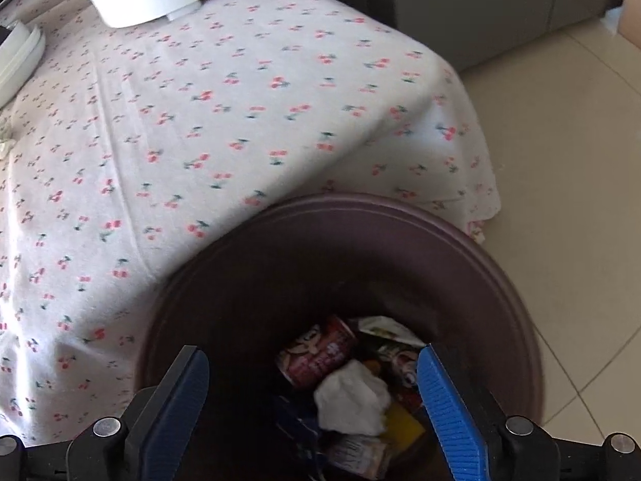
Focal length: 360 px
Roughly how far is the red can at (318, 351) from the brown bin at (309, 258) in the actual scene?
5.6 in.

the red can, width
2.1 in.

Could you check which is nearer to the camera, the brown bin or the red can?
The brown bin.

What's the span of the red can along its longest direction?
3.6 in.

